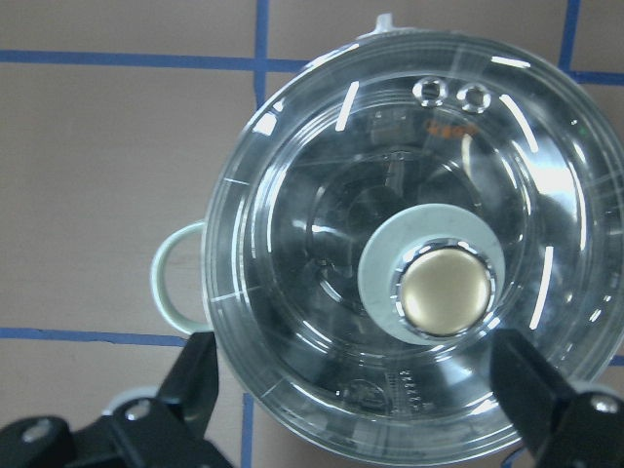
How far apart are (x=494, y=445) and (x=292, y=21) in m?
0.328

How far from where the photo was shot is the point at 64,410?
1.369ft

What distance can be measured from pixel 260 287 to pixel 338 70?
141 millimetres

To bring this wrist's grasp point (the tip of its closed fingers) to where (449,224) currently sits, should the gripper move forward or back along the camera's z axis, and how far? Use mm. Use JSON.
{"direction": "forward", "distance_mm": 52}

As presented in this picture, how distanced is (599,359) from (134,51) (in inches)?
15.37

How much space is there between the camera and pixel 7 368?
1.350 ft

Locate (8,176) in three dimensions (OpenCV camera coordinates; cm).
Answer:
(-26.3, -4.7, 38.4)

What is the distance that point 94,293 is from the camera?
0.399 m

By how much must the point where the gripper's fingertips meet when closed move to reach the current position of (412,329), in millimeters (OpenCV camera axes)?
(28, 3, 36)

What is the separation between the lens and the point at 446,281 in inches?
7.56

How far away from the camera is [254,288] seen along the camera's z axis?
0.934 ft

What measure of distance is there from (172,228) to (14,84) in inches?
6.79

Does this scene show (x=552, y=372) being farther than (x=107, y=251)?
No

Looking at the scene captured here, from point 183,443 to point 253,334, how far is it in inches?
7.41

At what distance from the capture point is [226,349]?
0.850ft

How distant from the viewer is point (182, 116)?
0.373 meters

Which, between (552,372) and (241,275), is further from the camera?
(241,275)

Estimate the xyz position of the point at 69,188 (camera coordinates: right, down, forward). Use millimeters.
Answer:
(-211, -37, 384)

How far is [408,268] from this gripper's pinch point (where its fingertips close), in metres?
0.049

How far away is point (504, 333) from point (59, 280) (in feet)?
1.261

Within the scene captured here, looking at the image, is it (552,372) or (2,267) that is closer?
(552,372)

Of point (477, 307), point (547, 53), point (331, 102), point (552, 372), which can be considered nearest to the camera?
point (552, 372)

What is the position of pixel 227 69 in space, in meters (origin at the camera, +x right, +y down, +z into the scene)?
(-0.074, -0.131, 0.366)

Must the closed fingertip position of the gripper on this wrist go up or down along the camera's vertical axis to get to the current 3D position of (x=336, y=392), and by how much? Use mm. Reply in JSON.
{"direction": "down", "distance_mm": 63}

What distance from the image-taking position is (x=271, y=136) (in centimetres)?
25.2

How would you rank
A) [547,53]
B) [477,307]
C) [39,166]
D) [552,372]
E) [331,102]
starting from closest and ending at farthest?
[552,372] → [477,307] → [331,102] → [547,53] → [39,166]

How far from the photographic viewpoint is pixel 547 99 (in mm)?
242
